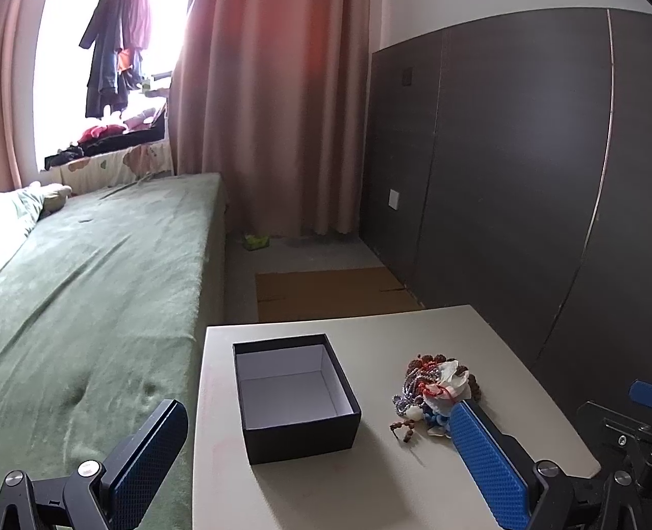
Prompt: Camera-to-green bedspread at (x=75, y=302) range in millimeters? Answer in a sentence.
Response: The green bedspread at (x=75, y=302) appears at a camera distance of 461 millimeters.

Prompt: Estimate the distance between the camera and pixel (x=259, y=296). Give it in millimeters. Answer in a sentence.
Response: The picture puts pixel (x=259, y=296) at a depth of 1323 millimeters.

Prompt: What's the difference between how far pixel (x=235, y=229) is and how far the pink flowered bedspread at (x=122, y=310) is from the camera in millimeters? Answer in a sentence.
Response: I don't see any pink flowered bedspread in this image.

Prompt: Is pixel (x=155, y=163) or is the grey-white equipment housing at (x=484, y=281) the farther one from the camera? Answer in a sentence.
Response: I don't see the grey-white equipment housing anywhere in the frame.

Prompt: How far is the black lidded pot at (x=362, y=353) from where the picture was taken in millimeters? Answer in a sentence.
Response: This image doesn't seem to have a black lidded pot in it.

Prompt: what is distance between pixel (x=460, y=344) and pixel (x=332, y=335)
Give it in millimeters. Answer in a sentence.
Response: A straight line from pixel (x=460, y=344) to pixel (x=332, y=335) would be 191 millimeters long.

